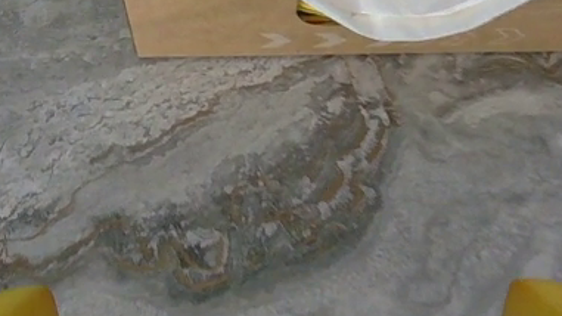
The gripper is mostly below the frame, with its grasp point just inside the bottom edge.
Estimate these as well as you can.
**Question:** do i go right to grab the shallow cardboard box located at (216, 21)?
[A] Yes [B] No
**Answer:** B

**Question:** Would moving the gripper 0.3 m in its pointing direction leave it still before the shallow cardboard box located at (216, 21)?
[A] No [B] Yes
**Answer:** A

